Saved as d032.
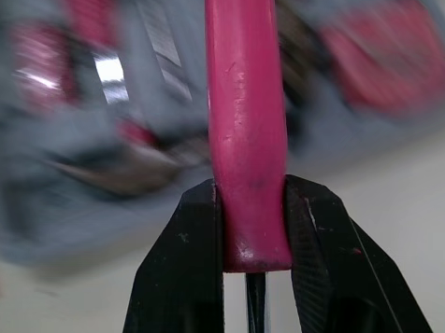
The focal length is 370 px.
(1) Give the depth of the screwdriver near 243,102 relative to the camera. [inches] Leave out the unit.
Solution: 3.6
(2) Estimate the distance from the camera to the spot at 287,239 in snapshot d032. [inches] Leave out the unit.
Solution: 3.4
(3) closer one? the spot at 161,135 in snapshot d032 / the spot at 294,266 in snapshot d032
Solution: spot at 294,266 in snapshot d032
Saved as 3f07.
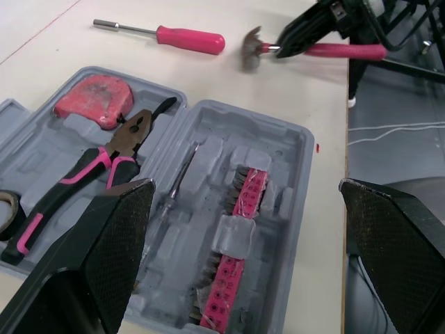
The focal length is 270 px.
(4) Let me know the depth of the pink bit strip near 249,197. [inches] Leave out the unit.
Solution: 8.7
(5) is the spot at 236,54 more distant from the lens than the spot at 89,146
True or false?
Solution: True
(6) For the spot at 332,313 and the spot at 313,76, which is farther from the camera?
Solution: spot at 313,76
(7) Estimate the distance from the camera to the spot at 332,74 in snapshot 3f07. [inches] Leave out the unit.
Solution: 14.0
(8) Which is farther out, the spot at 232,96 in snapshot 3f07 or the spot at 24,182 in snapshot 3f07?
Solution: spot at 232,96 in snapshot 3f07
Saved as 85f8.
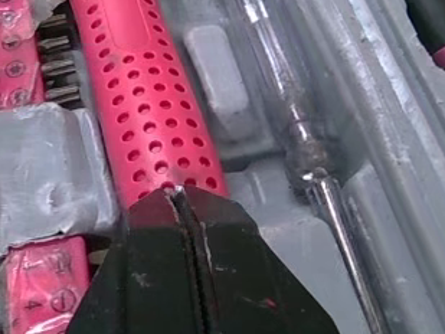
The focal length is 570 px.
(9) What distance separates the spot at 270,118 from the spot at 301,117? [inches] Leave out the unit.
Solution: 0.3
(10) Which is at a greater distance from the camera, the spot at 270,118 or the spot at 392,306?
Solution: spot at 270,118
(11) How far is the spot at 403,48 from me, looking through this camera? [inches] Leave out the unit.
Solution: 4.7
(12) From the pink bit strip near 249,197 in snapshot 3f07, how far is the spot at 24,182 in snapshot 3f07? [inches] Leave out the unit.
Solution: 7.1
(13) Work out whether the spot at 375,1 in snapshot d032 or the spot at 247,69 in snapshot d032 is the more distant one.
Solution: spot at 375,1 in snapshot d032
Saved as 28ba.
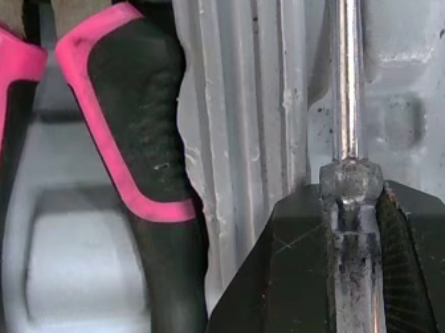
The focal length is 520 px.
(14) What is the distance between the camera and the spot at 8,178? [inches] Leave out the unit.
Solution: 4.2
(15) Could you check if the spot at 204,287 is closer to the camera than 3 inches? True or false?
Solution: False
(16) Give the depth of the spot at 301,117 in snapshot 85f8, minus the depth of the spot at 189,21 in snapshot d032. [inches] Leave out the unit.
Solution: -2.6
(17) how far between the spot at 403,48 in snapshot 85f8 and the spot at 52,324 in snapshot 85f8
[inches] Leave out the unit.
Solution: 3.4
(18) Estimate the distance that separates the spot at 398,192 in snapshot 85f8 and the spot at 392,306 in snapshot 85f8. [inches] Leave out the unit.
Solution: 0.8
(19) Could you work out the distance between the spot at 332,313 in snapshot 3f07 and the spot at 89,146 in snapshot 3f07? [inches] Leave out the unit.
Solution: 9.4
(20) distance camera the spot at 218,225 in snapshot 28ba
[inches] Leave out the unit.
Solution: 4.1
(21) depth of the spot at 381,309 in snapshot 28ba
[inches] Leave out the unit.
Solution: 3.7
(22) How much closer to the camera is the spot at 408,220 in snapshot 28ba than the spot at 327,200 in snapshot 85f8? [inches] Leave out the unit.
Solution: 1.3
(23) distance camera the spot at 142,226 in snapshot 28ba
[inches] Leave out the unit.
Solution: 4.1
